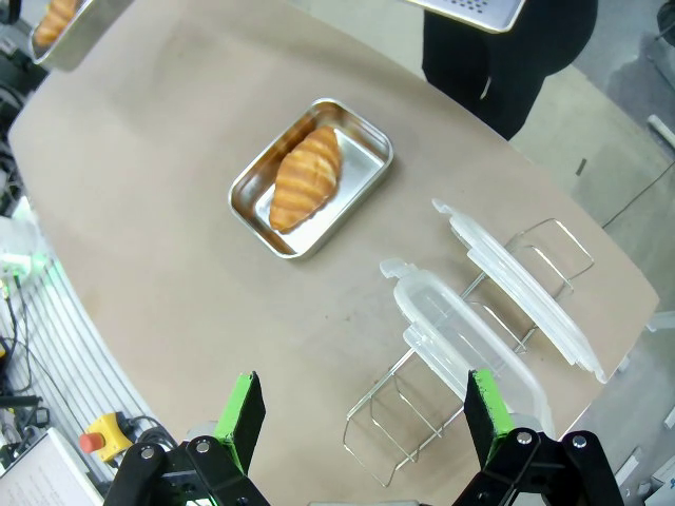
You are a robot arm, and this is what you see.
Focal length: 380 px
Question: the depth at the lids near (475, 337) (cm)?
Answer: 41.6

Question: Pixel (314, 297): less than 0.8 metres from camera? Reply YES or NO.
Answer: YES

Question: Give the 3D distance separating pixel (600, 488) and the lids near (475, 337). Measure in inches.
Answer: 14.4

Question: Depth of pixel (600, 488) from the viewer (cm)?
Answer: 6.4

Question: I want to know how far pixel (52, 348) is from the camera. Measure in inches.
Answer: 26.7

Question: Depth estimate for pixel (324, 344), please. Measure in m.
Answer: 0.446

